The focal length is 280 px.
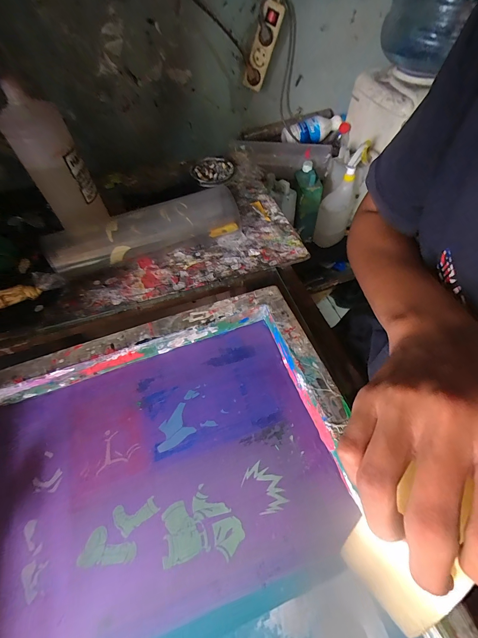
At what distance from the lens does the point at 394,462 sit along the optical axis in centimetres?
12.9

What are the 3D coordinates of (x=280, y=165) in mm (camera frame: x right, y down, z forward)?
(122, -445, 817)

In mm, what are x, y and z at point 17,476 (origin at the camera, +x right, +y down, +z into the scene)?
(-252, 179, 320)

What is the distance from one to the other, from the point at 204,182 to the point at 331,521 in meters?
0.63

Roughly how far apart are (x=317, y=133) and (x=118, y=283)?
83.6 cm

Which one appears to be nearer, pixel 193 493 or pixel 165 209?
pixel 193 493

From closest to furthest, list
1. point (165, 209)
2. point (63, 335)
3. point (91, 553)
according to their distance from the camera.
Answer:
1. point (91, 553)
2. point (63, 335)
3. point (165, 209)

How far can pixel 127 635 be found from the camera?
0.25 meters

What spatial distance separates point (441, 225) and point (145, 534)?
400mm

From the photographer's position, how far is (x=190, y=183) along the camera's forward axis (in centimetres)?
65.4

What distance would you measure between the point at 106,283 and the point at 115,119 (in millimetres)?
626

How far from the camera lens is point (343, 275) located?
114.2 cm

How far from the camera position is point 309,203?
32.07 inches

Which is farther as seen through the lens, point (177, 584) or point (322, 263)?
point (322, 263)

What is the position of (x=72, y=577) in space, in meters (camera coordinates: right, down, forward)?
(-0.160, 0.247, 0.269)

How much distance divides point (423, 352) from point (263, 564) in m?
0.25

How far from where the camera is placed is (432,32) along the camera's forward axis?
26.09 inches

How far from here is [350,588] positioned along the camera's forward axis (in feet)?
0.85

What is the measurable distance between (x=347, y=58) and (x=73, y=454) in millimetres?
1336

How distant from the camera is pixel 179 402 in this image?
14.16 inches

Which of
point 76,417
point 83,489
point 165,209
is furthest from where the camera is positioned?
point 165,209

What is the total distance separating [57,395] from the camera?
367 millimetres

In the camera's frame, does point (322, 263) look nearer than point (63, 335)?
No
